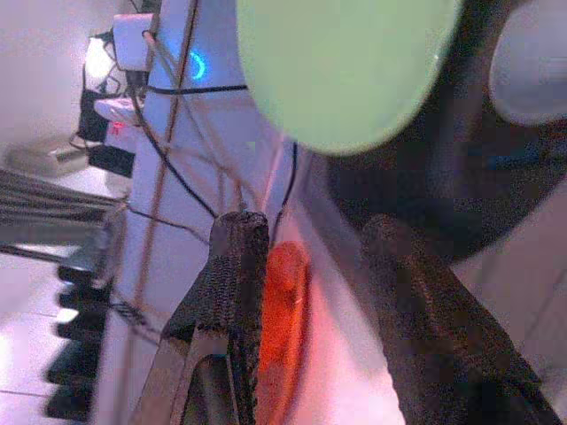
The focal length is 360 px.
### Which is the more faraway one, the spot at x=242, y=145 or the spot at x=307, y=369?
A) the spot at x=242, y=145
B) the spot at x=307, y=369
A)

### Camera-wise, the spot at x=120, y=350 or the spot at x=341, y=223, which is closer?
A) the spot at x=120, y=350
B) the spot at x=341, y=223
B)

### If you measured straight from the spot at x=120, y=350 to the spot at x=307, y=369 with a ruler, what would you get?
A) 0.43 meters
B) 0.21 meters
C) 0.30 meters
A)

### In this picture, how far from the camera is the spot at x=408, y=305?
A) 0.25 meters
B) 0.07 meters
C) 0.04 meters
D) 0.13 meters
B)

